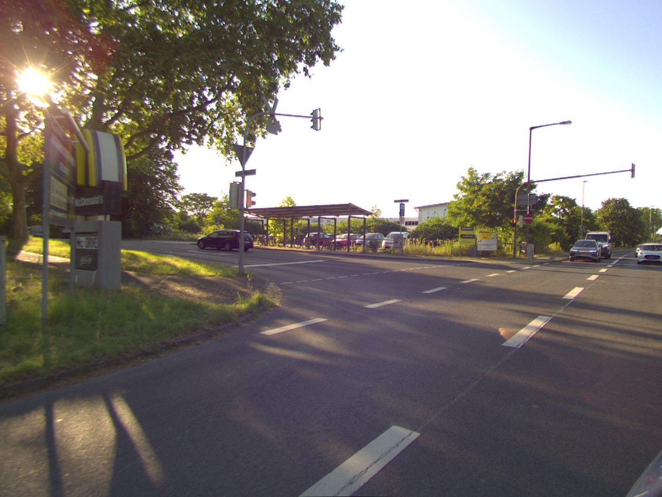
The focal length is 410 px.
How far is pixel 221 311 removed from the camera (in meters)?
7.15

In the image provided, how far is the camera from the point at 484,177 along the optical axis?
115 feet

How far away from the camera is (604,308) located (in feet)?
28.4

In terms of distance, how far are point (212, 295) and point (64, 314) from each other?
3.65 m

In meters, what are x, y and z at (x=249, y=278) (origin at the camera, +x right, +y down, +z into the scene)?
(-2.52, 0.91, 12.90)

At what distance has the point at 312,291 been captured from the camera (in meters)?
11.2

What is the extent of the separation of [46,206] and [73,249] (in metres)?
4.26

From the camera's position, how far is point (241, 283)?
1190cm

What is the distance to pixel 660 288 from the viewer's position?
1182 cm

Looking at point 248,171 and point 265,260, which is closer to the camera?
point 248,171

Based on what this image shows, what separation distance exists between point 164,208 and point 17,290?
166ft

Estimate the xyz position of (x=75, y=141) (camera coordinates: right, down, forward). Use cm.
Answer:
(-475, -193, 784)

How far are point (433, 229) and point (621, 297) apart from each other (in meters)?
36.8

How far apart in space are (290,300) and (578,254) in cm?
2860

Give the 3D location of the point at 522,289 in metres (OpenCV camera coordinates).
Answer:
(5.52, 1.14, 11.59)

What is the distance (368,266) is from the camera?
18.8 m

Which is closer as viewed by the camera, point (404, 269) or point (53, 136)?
point (53, 136)

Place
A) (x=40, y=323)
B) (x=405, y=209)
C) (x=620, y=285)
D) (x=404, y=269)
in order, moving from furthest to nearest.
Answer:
(x=405, y=209), (x=404, y=269), (x=620, y=285), (x=40, y=323)

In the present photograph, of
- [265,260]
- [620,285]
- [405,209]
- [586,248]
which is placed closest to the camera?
[620,285]

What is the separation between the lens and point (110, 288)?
8.51 metres

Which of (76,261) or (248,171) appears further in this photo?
(248,171)

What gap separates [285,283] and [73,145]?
657 centimetres

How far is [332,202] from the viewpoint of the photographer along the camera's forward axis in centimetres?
3146
